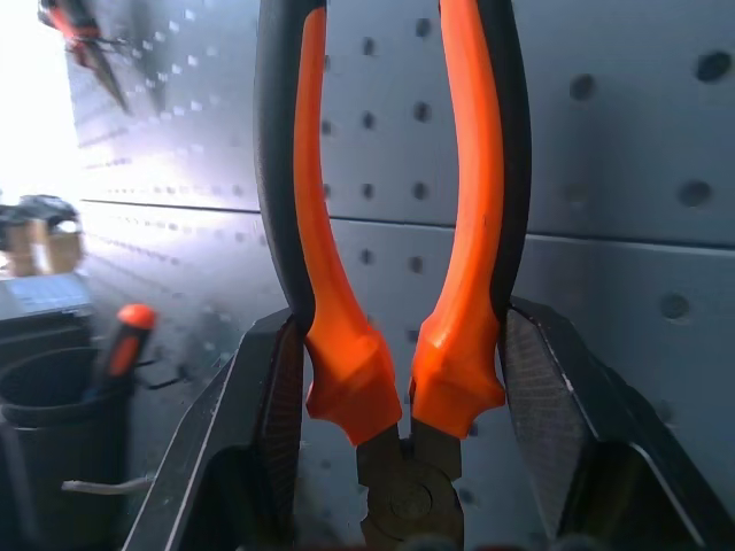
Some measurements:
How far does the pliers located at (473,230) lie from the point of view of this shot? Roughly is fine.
0.08 m
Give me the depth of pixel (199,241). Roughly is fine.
0.27 m
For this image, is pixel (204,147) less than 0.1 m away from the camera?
no
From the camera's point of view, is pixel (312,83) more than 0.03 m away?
yes
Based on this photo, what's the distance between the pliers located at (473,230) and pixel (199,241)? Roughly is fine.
0.22 m
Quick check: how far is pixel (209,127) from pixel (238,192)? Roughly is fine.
0.05 m
